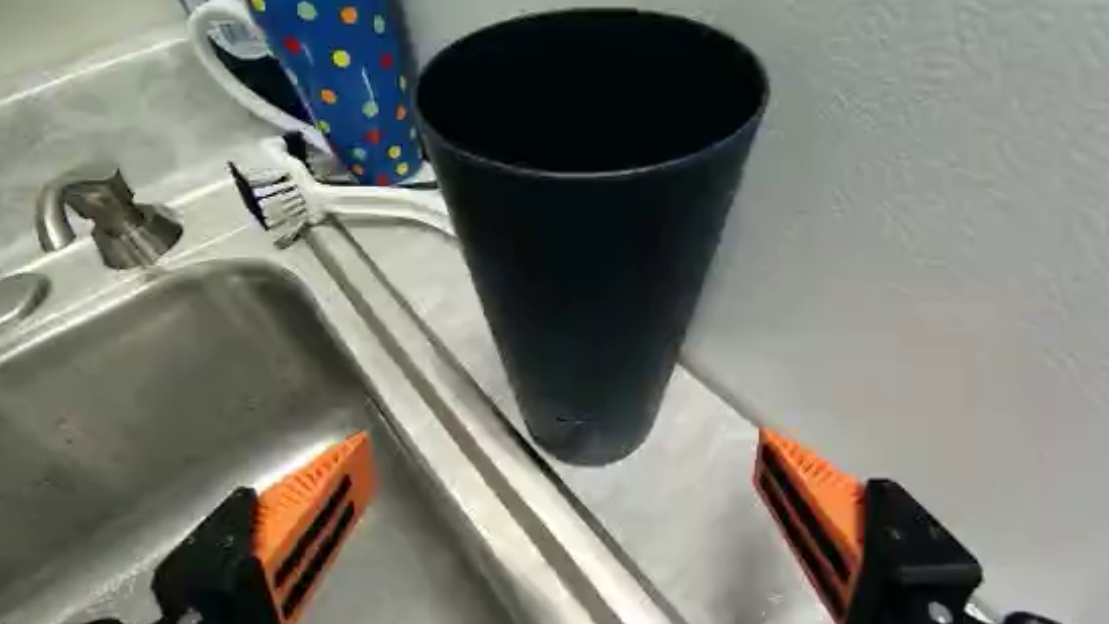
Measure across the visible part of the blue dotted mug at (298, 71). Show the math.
Actual size ≈ 12.4 cm
Opposite edges: (224, 88), (399, 48)
Size in the image = √((399 − 224)² + (88 − 48)²) = 180 px
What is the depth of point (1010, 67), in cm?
10.5
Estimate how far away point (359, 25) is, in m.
0.291
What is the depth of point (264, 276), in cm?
34.0
